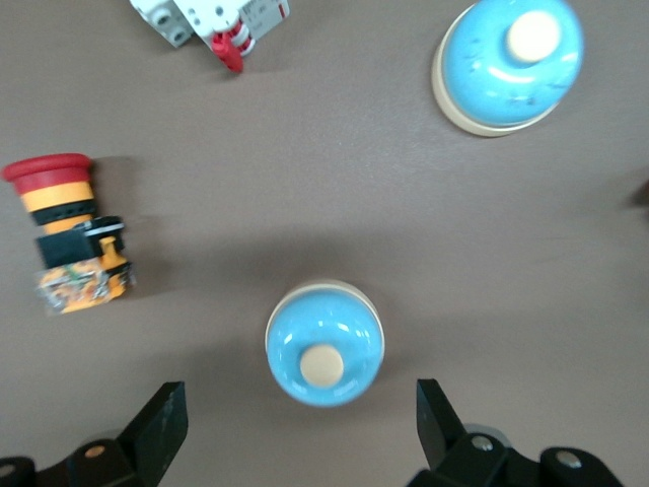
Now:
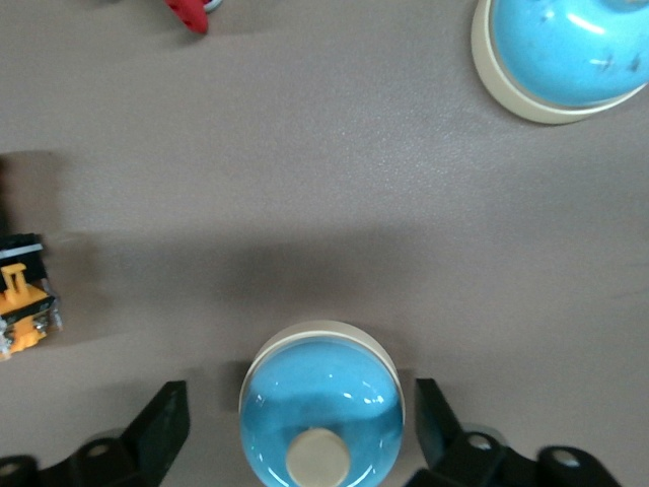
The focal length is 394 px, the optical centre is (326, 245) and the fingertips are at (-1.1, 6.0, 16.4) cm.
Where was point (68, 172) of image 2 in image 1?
[141, 172]
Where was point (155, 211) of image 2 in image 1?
[204, 200]
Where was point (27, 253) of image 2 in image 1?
[114, 229]
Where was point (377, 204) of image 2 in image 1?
[365, 194]
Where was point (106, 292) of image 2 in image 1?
[168, 259]
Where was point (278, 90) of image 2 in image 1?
[293, 112]
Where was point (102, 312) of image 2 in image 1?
[165, 273]
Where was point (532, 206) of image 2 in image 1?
[477, 195]
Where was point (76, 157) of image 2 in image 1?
[147, 161]
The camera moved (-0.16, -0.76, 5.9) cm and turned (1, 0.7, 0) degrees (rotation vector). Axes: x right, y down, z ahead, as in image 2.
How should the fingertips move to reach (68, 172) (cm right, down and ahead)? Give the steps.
Same point in image 1: (141, 172)
Lens distortion: small
Without the rotation = (141, 172) rotated by (-1, -0.7, 0) degrees = (136, 179)
Shift in x = 136 − 68 = 68 px
Pixels from centre = 136 − 326 = -190 px
Depth = (focal length × move right − pixels from centre × move ahead) ÷ shift = (394 × (-0.16) − (-190) × 5.9) ÷ 68 = (-63.04 − (-1121)) ÷ 68 = 1057.96 ÷ 68 = 15.6 cm
Right of the camera ≈ -10.4 cm
Down from the camera ≈ -2.9 cm
From the fingertips = (right, down, depth) − fingertips = (-10.4, -2.9, 15.6) − (-1.1, 6.0, 16.4) = (-9.3, -8.9, -0.8) cm
Would the fingertips close on that exact spot? no
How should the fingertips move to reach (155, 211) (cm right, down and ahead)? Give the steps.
Same point in image 1: (204, 200)
Lens distortion: small
Without the rotation = (204, 200) rotated by (-1, -0.7, 0) degrees = (199, 207)
Shift in x = 199 − 155 = 44 px
Pixels from centre = 199 − 326 = -127 px
Depth = (focal length × move right − pixels from centre × move ahead) ÷ shift = (394 × (-0.16) − (-127) × 5.9) ÷ 44 = (-63.04 − (-749.3)) ÷ 44 = 686.26 ÷ 44 = 15.6 cm
Right of the camera = (x − centre x) × depth ÷ focal length = (155 − 326) × 15.6 ÷ 394 = -6.8 cm
Down from the camera = (y − centre y) × depth ÷ focal length = (211 − 245) × 15.6 ÷ 394 = -1.3 cm
From the fingertips = (right, down, depth) − fingertips = (-6.8, -1.3, 15.6) − (-1.1, 6.0, 16.4) = (-5.7, -7.3, -0.8) cm
Would the fingertips close on that exact spot? no
